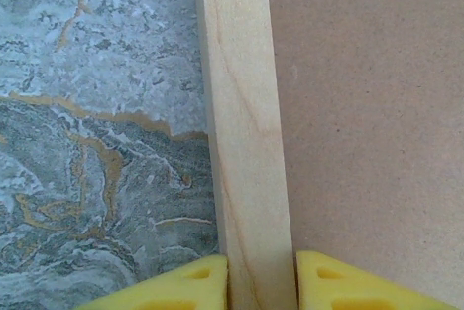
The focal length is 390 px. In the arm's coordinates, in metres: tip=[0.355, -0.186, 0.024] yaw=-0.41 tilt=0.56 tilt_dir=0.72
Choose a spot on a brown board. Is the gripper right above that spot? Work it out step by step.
Brown board: at (421, 4)
Where the gripper would land: (263, 276)
Offset right in the picture: about 0.048 m
Offset up in the picture: about 0.071 m
Picture right, in the arm's axes = (cos(yaw), sin(yaw)) = (cos(-0.41), sin(-0.41)) = (0.917, -0.399)
Picture up, in the arm's axes = (-sin(yaw), cos(yaw)) = (0.399, 0.917)
Move = offset right * picture right + offset up * picture up = 0.048 * (0.917, -0.399) + 0.071 * (0.399, 0.917) = (0.072, 0.046) m
New position = tip + move = (0.355, -0.186) + (0.072, 0.046) = (0.427, -0.140) m
Length of the move = sqrt(0.072^2 + 0.046^2) = 0.085 m
Lined up (within 0.02 m)? 0.085 >= 0.02, so no
